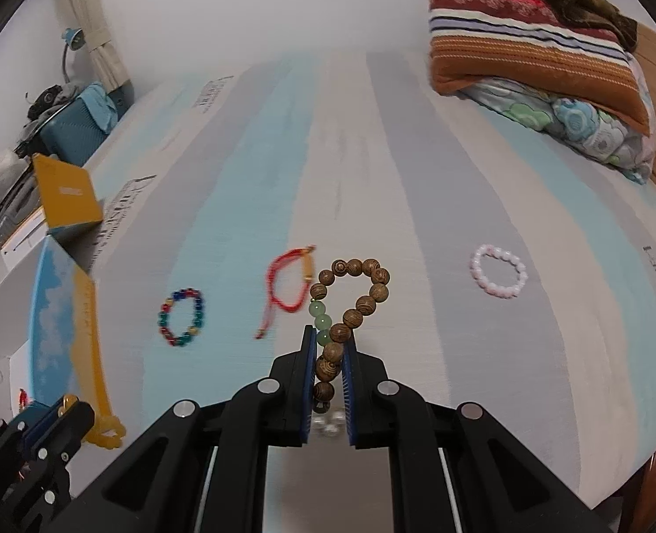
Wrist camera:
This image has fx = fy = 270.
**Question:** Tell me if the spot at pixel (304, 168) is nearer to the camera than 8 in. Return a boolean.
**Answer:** False

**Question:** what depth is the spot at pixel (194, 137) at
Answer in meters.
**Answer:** 0.551

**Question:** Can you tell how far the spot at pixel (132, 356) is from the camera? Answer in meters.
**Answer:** 0.235

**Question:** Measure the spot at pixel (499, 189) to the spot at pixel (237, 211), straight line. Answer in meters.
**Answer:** 0.392

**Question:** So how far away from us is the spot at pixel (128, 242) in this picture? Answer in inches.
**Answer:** 13.6

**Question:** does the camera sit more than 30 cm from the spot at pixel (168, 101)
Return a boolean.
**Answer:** True

